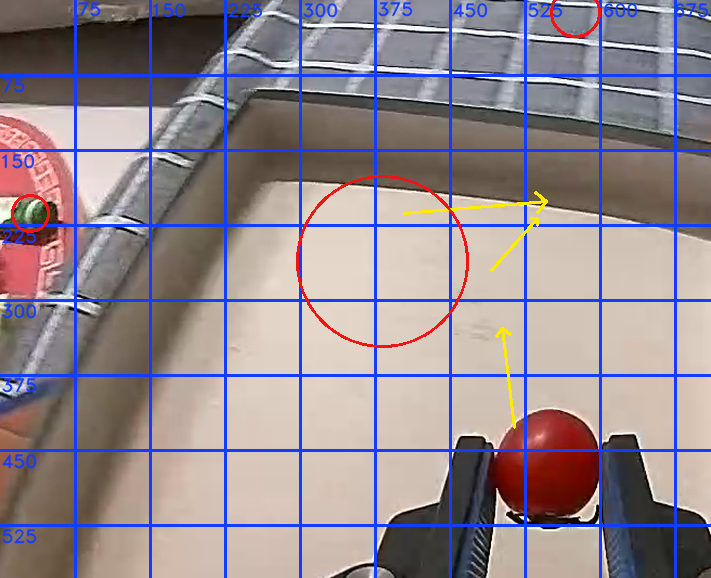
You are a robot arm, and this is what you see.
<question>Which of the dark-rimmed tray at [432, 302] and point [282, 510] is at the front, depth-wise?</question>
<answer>In the comparison between the dark-rimmed tray at [432, 302] and point [282, 510], the closer to the camera is point [282, 510].</answer>
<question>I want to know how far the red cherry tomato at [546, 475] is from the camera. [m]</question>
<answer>The camera is separated from the red cherry tomato at [546, 475] by 0.11 metres.</answer>
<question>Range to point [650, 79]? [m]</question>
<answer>Point [650, 79] lies at roughly 0.30 metres from the camera.</answer>
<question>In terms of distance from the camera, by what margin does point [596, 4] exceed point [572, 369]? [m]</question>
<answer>Along the optical axis, point [596, 4] is offset behind point [572, 369] by 0.14 metres.</answer>
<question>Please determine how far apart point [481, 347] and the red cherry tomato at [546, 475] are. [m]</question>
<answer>The segment joining point [481, 347] and the red cherry tomato at [546, 475] has a length of 0.11 metres.</answer>
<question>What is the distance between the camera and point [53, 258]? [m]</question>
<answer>Point [53, 258] lies at roughly 0.59 metres from the camera.</answer>
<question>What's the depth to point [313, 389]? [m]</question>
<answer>The scene depth at point [313, 389] is 0.22 metres.</answer>
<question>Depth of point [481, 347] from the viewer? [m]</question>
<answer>The z-distance from the camera to point [481, 347] is 0.22 metres.</answer>
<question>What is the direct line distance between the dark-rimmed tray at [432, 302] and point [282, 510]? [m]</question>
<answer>As the crow flies, the dark-rimmed tray at [432, 302] to point [282, 510] is 0.09 metres.</answer>
